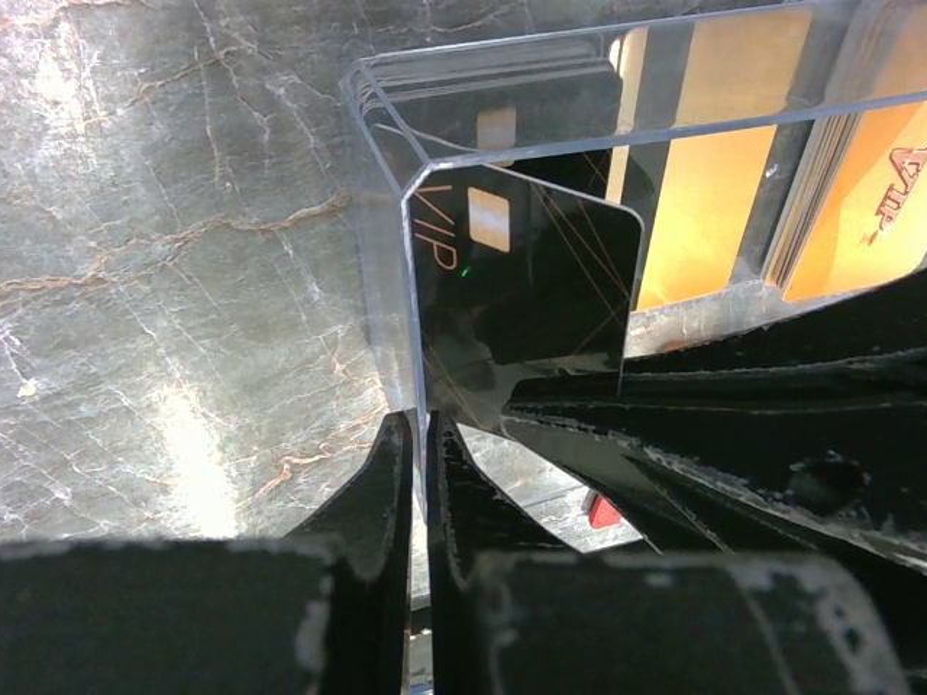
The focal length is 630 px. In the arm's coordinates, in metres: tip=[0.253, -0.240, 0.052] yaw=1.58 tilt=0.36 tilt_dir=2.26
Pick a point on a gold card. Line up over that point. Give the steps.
Gold card: at (919, 144)
Spot straight below the gripper: (385, 336)
Error right in the image ≈ 0.157 m
Error up in the image ≈ 0.044 m
Image right, in the arm's axes = (cos(yaw), sin(yaw)) = (cos(1.58), sin(1.58)) = (-0.009, 1.000)
Image up, in the arm's axes = (-sin(yaw), cos(yaw)) = (-1.000, -0.009)
Move = error right × image right + error up × image up = 0.157 × (-0.009, 1.000) + 0.044 × (-1.000, -0.009) = (-0.045, 0.157) m
Target = tip + move = (0.253, -0.240) + (-0.045, 0.157) = (0.208, -0.083) m
Length of the move = √((-0.045)² + 0.157²) = 0.163 m
Already lined up (within 0.02 m)? 0.163 ≥ 0.02, so no
